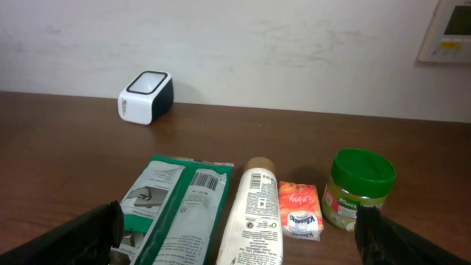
- Would lining up on the green container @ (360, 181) mean heading right?
a: Yes
b: No
- a
- In the direction the gripper is pointing, how far off is the green container?
a: 0.29 m
b: 0.14 m
- b
